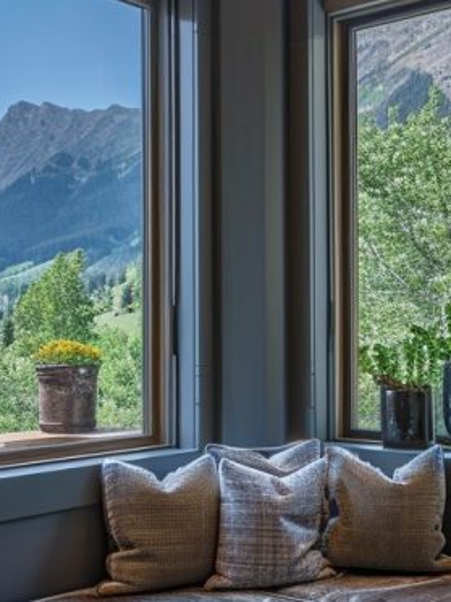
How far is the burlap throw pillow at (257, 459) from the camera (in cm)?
272.5
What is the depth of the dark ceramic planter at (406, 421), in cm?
278.7
